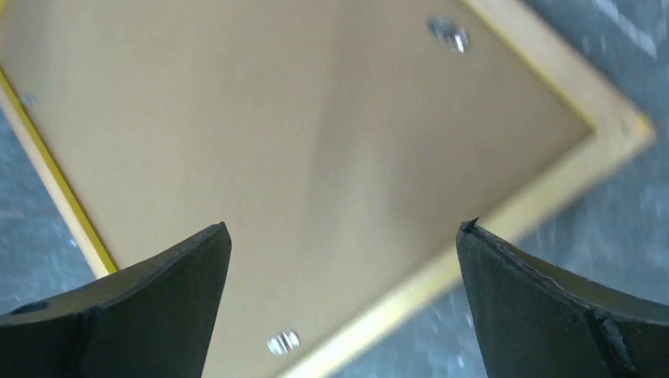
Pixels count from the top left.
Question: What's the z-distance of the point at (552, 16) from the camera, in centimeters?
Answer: Estimated at 19.2 cm.

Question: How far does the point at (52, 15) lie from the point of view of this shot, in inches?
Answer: It's roughly 13.9 in from the lens.

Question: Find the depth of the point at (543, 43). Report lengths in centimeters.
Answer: Depth: 19.3 cm.

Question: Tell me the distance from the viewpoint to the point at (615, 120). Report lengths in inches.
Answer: Roughly 7.1 in.

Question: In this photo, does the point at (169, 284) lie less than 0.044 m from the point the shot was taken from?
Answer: no

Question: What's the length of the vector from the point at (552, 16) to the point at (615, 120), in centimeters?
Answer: Looks like 5.9 cm.

